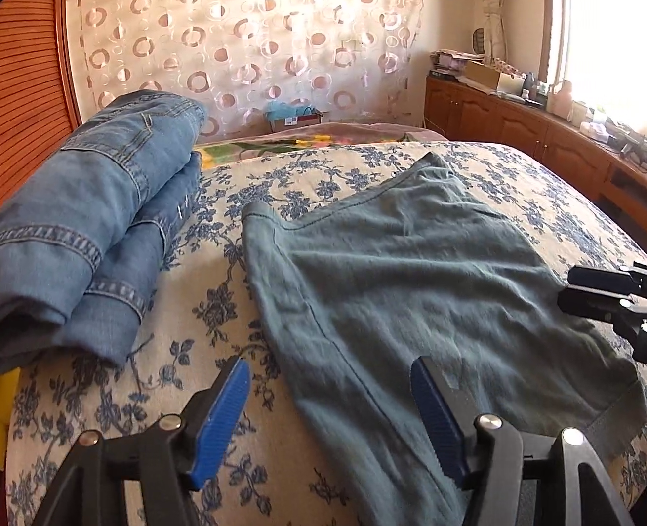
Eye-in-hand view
For the log: distance between the floral bedspread located at (217, 261) and the patterned curtain located at (246, 39) in cm?
~192.5 cm
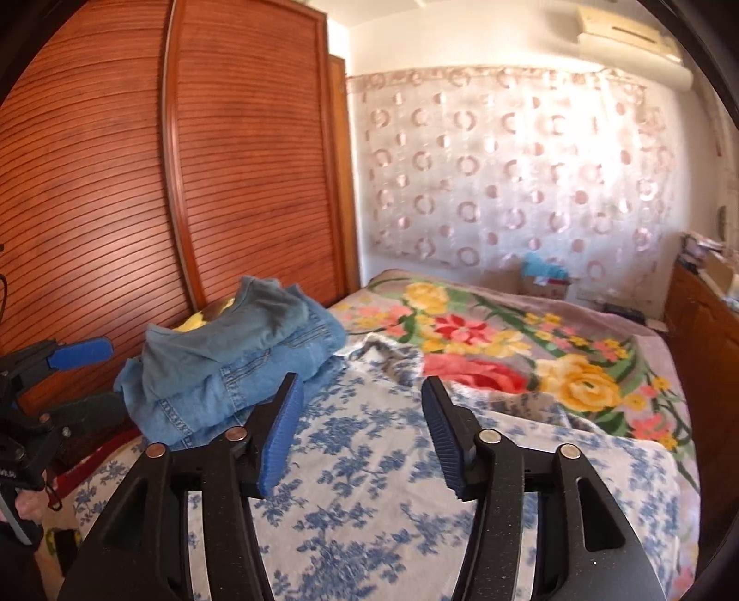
For the log: distance between point (313, 334) and the floral blanket located at (531, 352) in cm?
~82.7 cm
